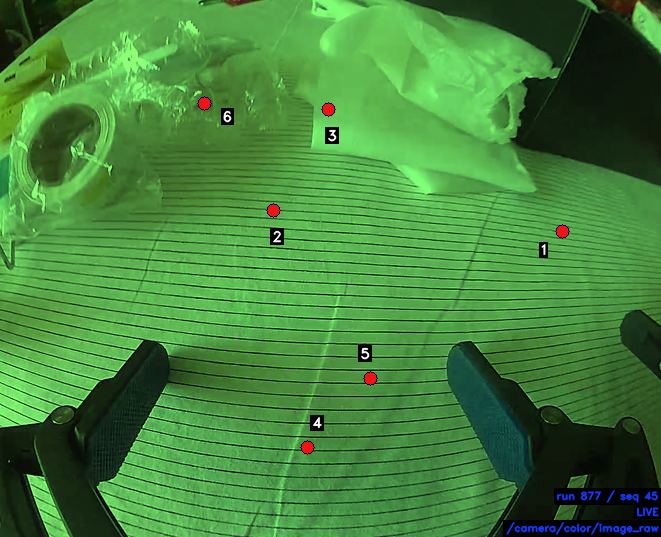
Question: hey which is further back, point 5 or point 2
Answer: Point 2

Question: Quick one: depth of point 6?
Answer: Approx. 14.0 cm

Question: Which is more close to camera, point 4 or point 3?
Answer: Point 4

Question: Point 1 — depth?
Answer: Approx. 16.9 cm

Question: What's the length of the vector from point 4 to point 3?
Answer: Approx. 15.3 cm

